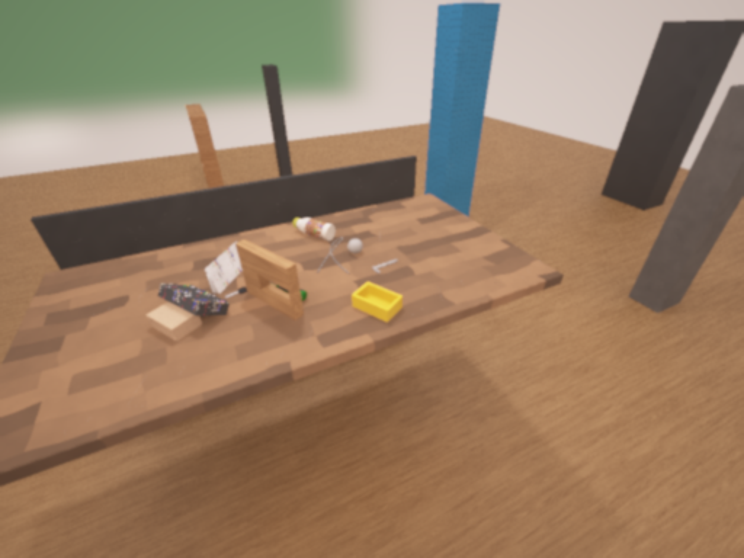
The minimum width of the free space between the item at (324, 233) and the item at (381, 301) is 0.269 meters.
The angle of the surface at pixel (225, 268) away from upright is 15°.
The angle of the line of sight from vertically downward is 55°.
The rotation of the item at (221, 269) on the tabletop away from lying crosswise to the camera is 76°.
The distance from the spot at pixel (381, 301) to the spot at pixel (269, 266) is 0.251 meters.
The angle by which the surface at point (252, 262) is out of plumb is 1°.
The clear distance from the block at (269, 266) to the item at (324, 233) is 0.257 meters.
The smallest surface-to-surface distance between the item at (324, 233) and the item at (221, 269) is 0.192 meters.
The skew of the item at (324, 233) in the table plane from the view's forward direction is 58°.
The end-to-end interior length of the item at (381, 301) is 0.081 meters.
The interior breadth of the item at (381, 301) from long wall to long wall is 0.047 meters.
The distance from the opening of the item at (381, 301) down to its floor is 0.025 meters.
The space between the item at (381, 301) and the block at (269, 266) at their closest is 0.107 meters.
